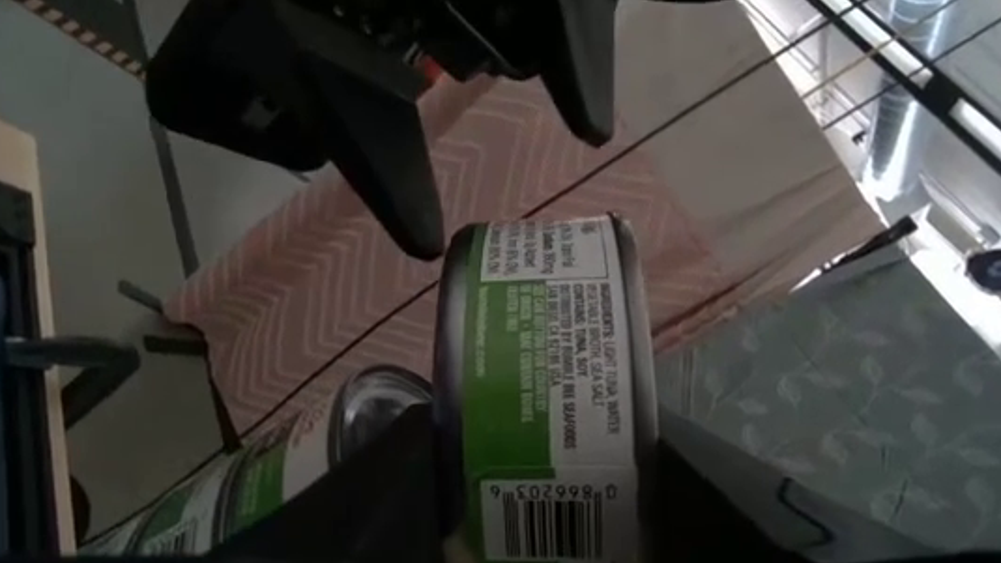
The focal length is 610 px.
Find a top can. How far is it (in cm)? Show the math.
Pixel: (551, 431)
Endpoints: (435, 423), (655, 423)
Size in pixels = 655 - 435 = 220 px
True size ≈ 3.4 cm
Distance = focal length · true size / size in pixels = 610 · 3.4 / 220 = 9.4 cm
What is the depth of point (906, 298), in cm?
133.9
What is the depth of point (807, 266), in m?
1.43
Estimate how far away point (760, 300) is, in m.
1.45
